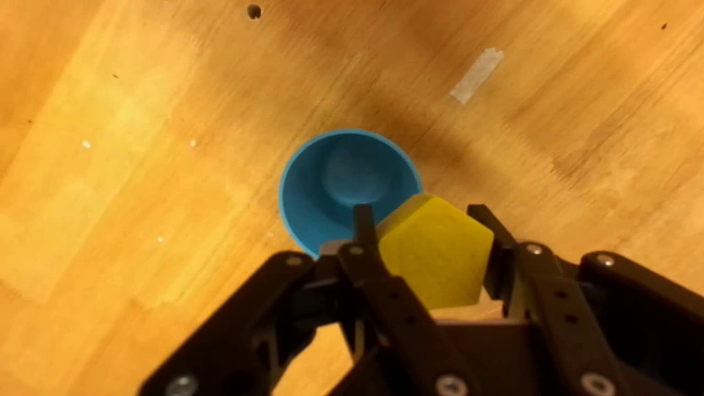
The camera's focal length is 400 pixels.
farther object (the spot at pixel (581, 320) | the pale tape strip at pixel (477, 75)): pale tape strip at pixel (477, 75)
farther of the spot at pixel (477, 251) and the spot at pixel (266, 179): spot at pixel (266, 179)
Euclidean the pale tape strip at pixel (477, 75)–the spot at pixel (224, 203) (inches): 8.3
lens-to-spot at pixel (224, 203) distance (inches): 12.4
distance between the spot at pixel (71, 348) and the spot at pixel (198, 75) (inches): 10.6
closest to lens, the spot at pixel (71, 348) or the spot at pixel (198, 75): spot at pixel (198, 75)
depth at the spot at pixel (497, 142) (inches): 11.5
